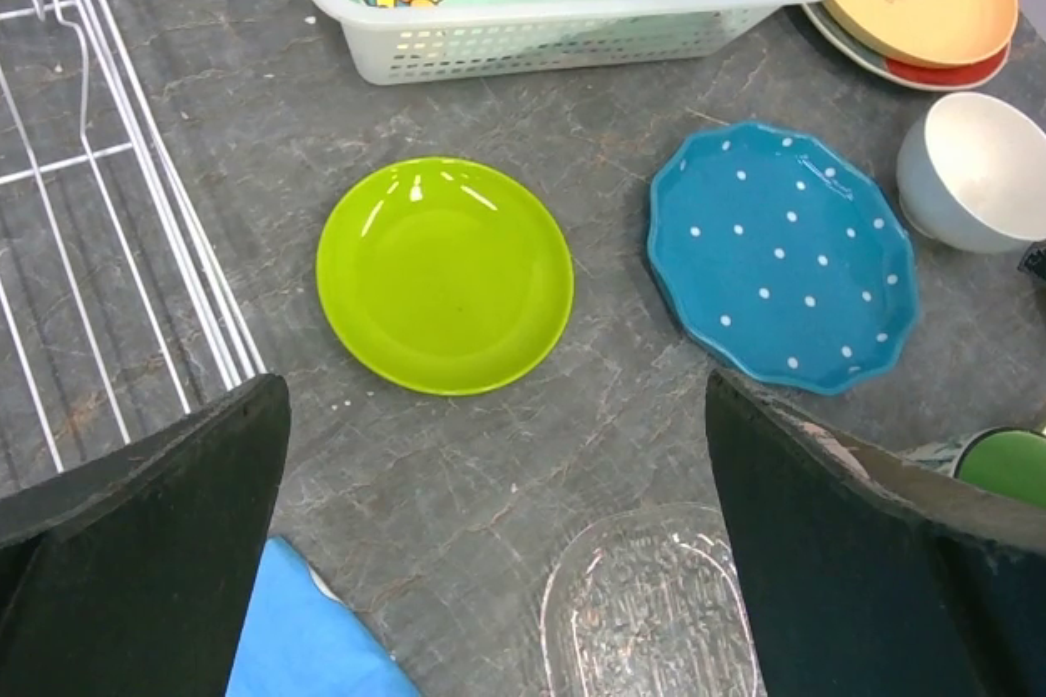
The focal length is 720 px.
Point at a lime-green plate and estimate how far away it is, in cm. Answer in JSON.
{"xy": [446, 280], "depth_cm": 43.1}
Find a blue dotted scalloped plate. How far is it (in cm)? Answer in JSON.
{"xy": [779, 242], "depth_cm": 49.1}
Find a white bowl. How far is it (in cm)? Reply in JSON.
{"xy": [985, 180], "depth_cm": 52.3}
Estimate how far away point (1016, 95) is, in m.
0.621
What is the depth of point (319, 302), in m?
0.415
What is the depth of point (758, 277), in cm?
47.6
